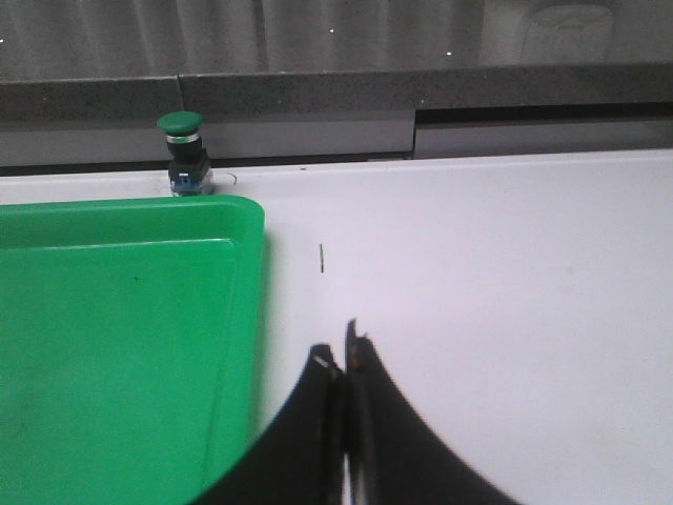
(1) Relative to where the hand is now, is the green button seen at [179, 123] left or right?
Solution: Easy: left.
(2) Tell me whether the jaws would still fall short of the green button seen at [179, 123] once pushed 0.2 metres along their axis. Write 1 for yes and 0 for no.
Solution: 1
